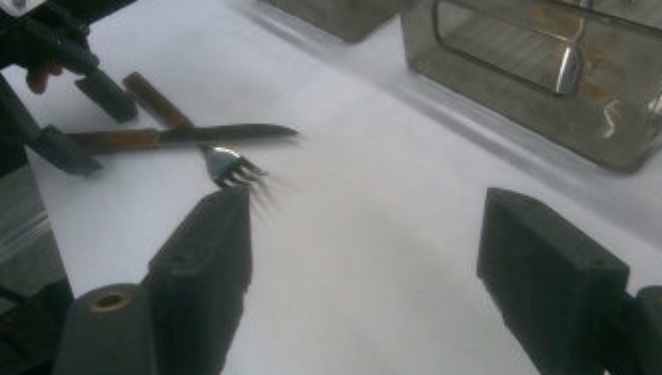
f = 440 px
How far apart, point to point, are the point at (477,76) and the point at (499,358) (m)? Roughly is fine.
~0.15 meters

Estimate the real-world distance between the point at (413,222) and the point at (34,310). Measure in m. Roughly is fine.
Estimated: 0.29 meters.

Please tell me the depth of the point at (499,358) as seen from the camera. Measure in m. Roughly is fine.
The point at (499,358) sits about 0.17 meters away.

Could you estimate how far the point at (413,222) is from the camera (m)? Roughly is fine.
0.22 meters from the camera.

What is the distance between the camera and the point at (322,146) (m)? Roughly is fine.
Around 0.26 meters.

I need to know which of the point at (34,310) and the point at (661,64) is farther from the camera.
The point at (34,310), I'd say.

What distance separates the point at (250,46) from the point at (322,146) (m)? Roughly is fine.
Just about 0.14 meters.

